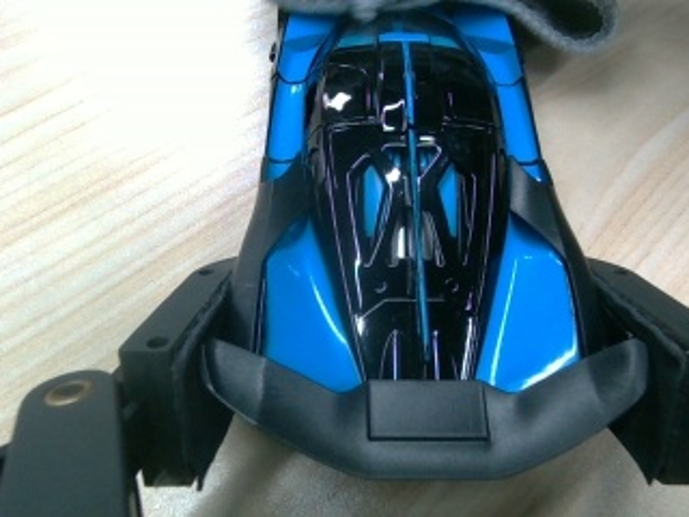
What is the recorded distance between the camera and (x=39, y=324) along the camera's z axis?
11.2cm

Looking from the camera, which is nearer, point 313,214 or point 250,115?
point 313,214

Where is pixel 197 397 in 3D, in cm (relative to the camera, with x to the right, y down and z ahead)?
(-2.0, 1.9, 6.6)

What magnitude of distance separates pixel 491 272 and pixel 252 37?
0.434ft

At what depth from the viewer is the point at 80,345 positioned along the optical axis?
10.9 cm

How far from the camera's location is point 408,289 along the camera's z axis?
0.072 m

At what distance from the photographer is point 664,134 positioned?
0.136m

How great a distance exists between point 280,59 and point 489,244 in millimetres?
69

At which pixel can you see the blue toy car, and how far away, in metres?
[412,216], 0.076 metres

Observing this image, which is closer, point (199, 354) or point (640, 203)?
point (199, 354)

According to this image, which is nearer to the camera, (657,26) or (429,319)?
(429,319)

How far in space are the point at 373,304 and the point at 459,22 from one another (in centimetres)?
8.8

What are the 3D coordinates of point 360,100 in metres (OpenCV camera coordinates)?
(0.003, -0.030, 0.088)

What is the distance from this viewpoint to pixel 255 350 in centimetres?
6.8

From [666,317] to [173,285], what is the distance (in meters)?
0.102

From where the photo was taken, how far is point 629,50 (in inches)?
6.14

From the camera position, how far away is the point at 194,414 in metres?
0.065

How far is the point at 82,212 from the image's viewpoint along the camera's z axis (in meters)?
0.128
